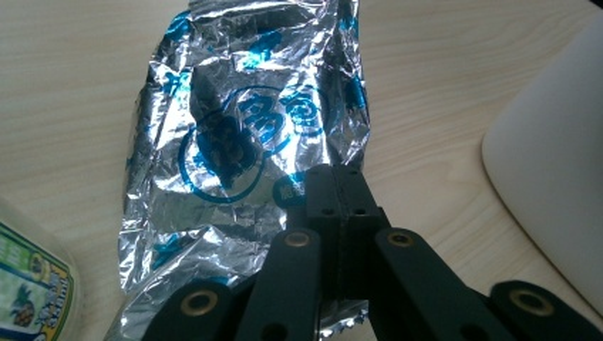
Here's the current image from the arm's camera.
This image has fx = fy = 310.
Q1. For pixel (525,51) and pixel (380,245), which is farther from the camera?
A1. The farther one is pixel (525,51).

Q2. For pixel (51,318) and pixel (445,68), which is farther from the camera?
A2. The farther one is pixel (445,68).

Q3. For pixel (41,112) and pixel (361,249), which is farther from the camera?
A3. The farther one is pixel (41,112).

